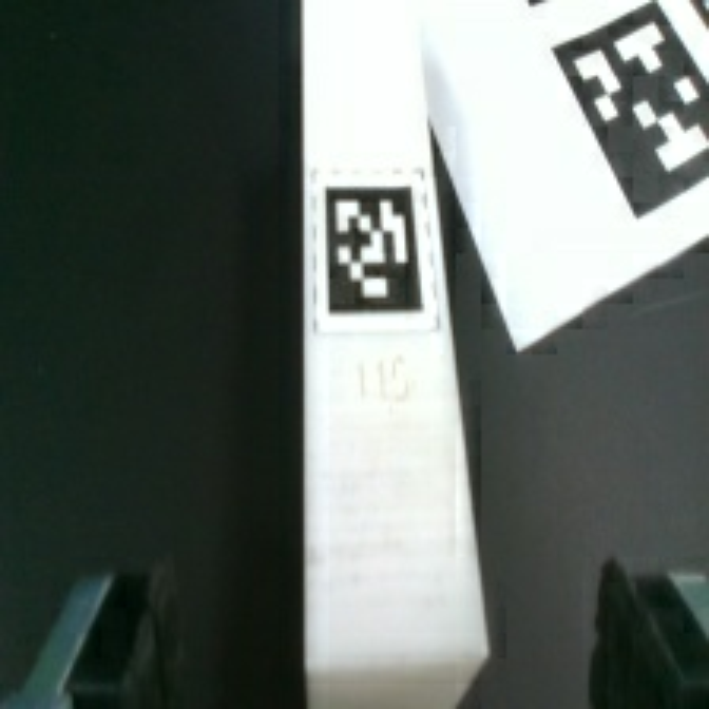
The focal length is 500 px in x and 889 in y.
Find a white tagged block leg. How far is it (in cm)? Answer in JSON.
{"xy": [394, 618], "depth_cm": 8.2}
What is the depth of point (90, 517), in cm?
11.8
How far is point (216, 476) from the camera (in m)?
0.12
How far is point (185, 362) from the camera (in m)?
0.13
